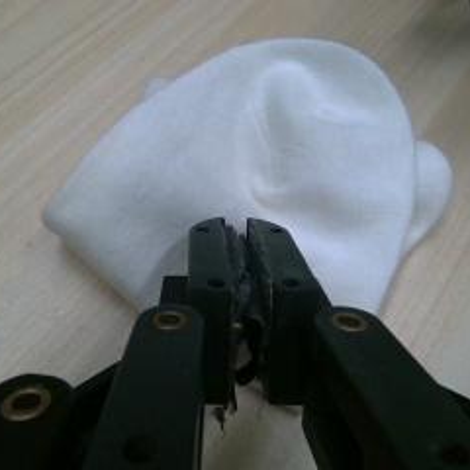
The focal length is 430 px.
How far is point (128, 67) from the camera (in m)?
0.150
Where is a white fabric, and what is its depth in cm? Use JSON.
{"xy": [271, 140], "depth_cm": 11.8}
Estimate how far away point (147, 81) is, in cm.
14.7
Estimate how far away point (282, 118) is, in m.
0.117
